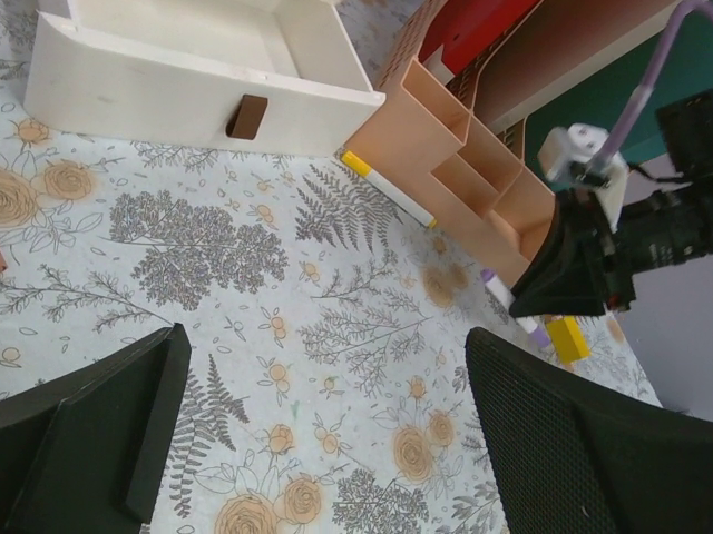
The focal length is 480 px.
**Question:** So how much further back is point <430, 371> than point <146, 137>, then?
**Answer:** 87 mm

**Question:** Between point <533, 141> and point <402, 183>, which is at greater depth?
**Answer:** point <533, 141>

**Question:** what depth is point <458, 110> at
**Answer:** 496 mm

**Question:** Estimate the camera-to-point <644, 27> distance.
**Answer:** 422 mm

